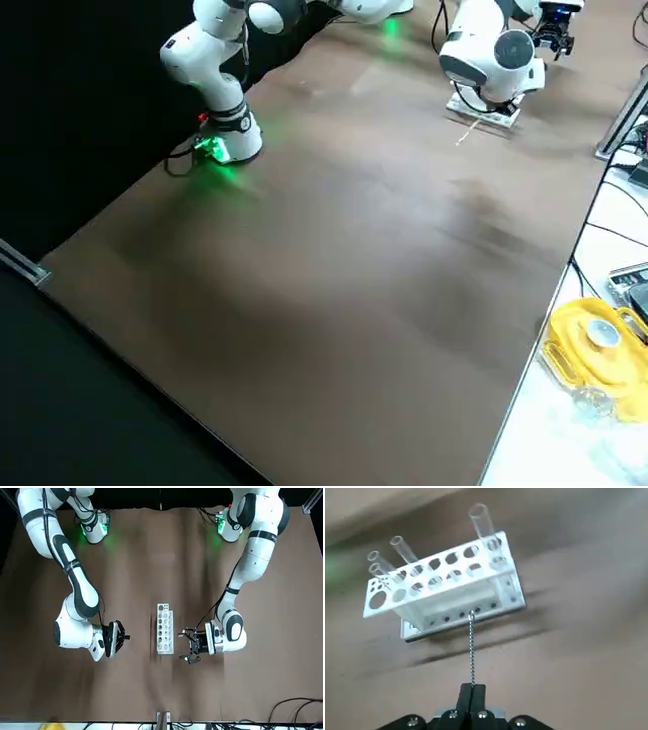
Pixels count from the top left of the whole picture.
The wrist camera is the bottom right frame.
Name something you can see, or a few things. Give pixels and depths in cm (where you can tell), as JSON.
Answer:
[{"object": "rack", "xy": [445, 587], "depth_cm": 30.2}, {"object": "thin test tube brush", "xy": [473, 643]}]

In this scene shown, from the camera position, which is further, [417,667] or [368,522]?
[368,522]

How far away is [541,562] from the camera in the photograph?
0.393 metres

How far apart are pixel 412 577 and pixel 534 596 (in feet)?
0.610

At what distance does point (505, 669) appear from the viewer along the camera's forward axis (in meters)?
0.323

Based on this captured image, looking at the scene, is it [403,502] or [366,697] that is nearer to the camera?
[366,697]

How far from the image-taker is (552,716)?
276mm

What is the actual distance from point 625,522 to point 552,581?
160 mm

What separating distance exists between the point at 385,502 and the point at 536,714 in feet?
2.246

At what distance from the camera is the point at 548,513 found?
0.446 m

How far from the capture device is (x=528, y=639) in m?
0.334

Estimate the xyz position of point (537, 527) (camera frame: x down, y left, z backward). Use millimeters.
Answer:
(-154, -96, -435)

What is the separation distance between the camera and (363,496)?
0.733 metres

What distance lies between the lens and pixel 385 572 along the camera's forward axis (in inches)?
12.57

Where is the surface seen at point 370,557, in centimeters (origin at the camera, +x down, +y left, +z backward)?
(-6.8, 15.3, -30.4)

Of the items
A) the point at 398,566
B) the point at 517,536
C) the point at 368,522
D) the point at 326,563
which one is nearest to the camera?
the point at 517,536

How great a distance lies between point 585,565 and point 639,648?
0.147m

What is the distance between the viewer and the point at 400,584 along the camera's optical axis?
0.326 metres
